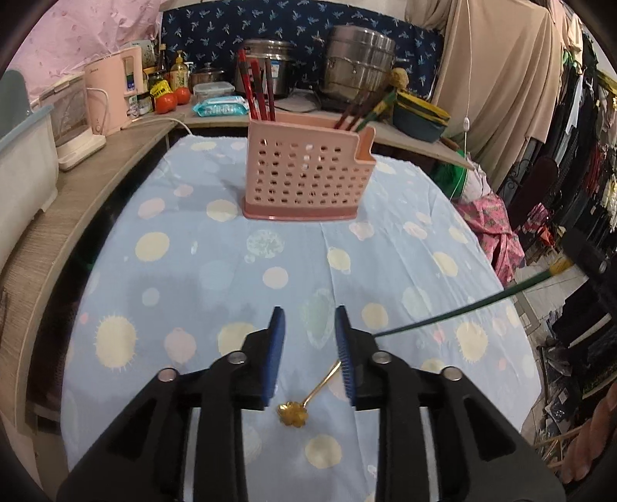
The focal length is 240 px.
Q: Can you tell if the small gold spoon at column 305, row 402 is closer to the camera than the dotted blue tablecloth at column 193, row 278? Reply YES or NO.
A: YES.
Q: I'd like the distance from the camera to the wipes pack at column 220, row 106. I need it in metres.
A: 0.584 metres.
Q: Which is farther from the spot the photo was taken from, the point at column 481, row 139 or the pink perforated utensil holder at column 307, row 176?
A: The point at column 481, row 139.
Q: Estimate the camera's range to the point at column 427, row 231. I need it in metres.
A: 0.401 metres.
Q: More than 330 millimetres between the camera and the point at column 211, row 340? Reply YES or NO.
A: NO.
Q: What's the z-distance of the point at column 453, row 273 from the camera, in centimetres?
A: 33.9 centimetres.
